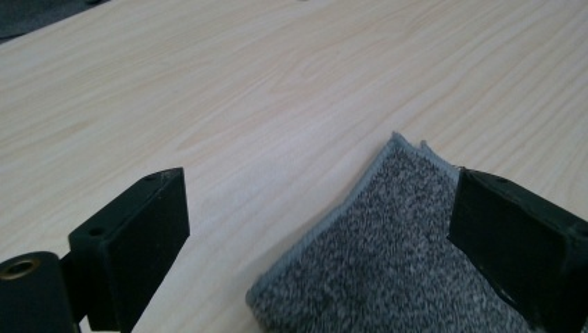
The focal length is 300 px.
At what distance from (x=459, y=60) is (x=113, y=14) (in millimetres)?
282

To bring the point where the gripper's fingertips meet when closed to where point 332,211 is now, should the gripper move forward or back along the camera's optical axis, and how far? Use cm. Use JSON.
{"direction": "forward", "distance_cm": 5.4}

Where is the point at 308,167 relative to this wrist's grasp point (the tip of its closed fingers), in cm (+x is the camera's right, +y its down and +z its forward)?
(-0.1, -0.7, 6.9)

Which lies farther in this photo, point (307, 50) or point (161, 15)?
point (161, 15)

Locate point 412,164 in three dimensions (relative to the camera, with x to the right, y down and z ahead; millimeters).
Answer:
(71, -1, 180)

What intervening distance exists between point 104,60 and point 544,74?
32.5cm

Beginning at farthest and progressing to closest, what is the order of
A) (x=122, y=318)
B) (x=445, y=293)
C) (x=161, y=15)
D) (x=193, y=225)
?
(x=161, y=15)
(x=193, y=225)
(x=445, y=293)
(x=122, y=318)

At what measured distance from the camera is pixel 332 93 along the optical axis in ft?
0.687

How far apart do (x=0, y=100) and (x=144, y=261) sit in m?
0.228

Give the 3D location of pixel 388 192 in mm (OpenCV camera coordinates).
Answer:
(54, 14, 171)

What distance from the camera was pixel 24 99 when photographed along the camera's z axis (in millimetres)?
208

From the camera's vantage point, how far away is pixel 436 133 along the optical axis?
19.3 centimetres

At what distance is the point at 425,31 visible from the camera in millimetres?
240

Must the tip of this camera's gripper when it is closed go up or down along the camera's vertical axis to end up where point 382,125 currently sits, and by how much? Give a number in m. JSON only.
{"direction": "up", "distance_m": 0.034}

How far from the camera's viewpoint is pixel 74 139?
0.192 m

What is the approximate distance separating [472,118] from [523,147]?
3.5 cm

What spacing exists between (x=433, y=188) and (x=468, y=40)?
13.9cm

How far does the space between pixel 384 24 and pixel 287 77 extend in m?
0.097

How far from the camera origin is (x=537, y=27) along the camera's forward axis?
0.792 feet

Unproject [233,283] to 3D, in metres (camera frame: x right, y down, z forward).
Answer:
(-0.030, 0.059, 0.151)

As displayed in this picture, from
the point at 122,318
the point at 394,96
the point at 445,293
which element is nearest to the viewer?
the point at 122,318

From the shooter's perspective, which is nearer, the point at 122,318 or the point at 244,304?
the point at 122,318

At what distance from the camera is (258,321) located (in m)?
0.142

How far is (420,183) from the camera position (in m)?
0.173

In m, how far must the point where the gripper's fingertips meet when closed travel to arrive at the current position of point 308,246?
0.056

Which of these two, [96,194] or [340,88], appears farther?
[340,88]

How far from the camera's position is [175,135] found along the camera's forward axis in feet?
0.634
